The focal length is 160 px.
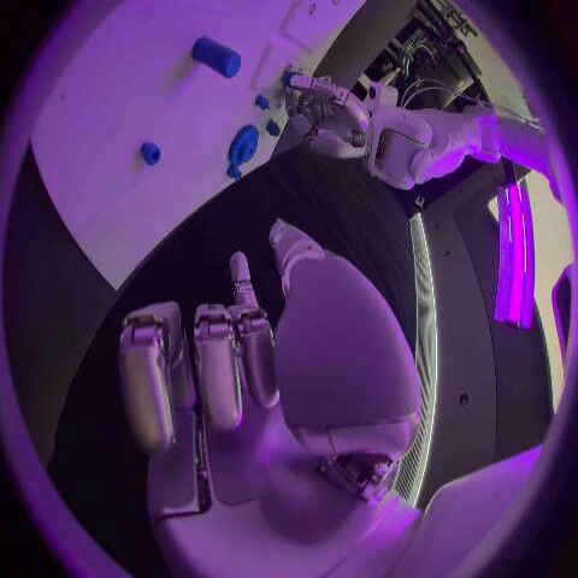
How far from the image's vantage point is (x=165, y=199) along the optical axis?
154mm

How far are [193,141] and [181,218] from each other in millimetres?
108

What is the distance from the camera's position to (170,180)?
141 mm

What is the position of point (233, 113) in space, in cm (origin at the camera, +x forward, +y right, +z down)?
(15.1, -6.3, -17.5)

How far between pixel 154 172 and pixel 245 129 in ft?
0.466

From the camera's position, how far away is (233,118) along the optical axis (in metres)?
0.159

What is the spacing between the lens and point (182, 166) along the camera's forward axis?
5.71 inches

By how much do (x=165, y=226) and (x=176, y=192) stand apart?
0.154 feet

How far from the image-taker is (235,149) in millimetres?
202

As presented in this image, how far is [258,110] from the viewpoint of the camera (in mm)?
185

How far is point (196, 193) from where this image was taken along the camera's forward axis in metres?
0.209

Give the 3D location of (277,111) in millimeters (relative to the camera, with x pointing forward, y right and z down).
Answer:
(226, -12, -256)

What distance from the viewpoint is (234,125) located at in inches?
6.74

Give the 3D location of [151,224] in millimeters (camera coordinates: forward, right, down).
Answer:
(155, -163, -64)

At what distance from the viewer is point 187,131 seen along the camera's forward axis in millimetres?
115
